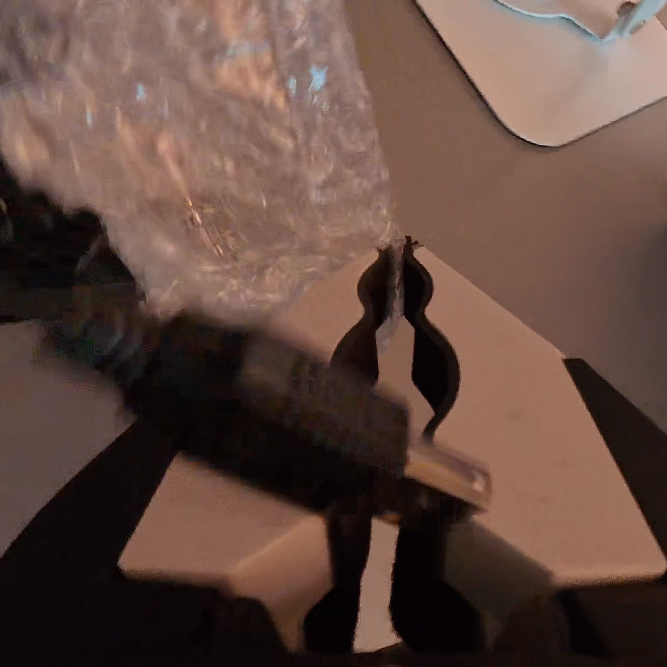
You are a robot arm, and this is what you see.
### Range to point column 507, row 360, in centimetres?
9.2 cm

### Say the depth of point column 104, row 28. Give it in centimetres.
12.6 cm

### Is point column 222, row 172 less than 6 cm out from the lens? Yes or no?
no

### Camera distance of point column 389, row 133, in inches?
10.7 in

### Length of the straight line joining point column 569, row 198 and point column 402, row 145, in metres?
0.094 m

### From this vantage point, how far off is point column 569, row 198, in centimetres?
28.6 cm

